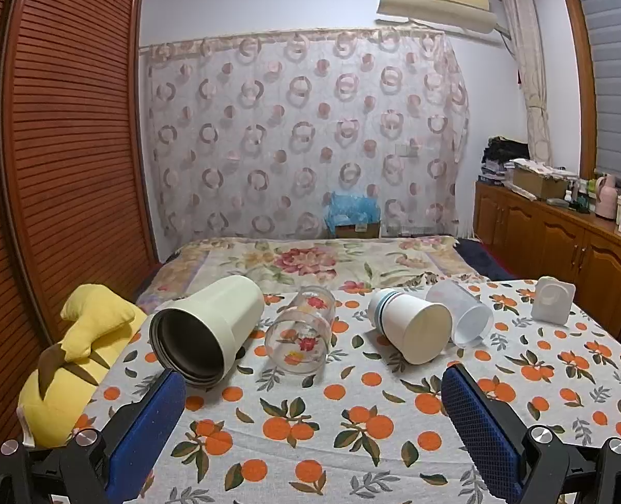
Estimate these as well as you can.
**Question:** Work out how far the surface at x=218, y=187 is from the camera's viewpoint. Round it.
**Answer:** Looks like 2.2 m.

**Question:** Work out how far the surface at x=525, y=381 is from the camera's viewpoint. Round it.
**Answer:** Looks like 0.3 m.

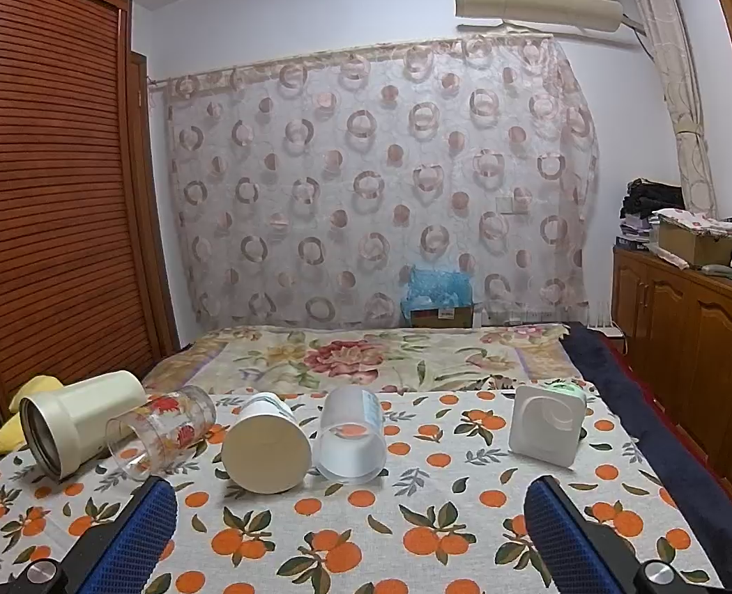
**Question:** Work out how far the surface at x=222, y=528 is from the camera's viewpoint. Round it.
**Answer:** Looks like 0.3 m.

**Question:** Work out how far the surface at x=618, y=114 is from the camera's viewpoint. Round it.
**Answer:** Looks like 1.9 m.

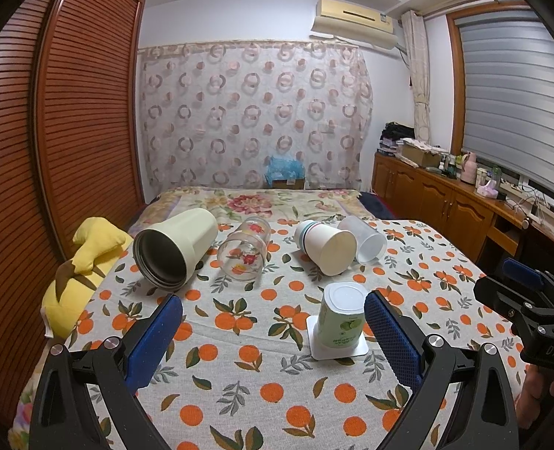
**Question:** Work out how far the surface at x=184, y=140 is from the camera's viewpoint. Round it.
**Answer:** Looks like 2.0 m.

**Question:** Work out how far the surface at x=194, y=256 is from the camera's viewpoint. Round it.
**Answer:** Looks like 0.3 m.

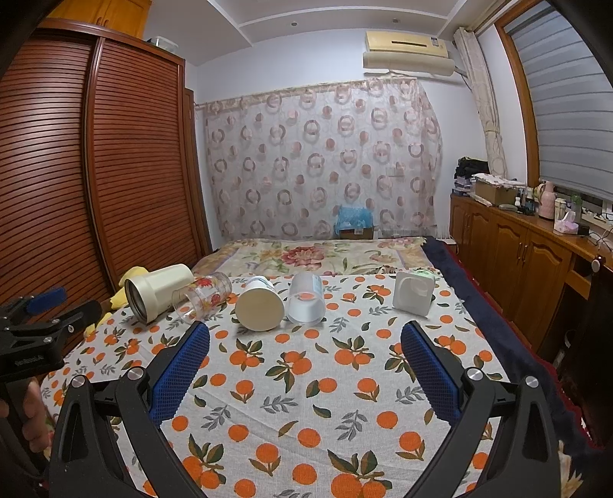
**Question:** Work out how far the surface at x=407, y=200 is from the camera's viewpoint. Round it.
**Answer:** Looks like 2.0 m.

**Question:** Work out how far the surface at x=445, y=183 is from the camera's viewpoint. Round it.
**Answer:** Looks like 1.9 m.

